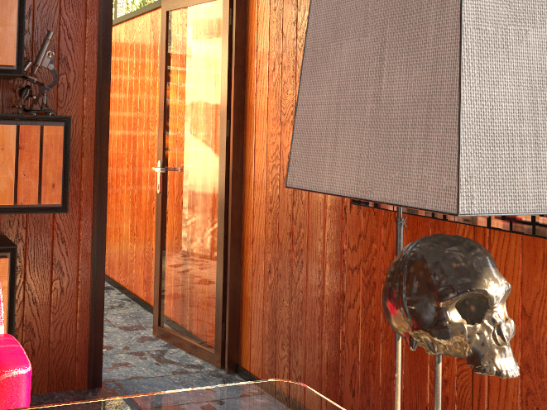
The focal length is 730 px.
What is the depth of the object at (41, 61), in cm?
300.7
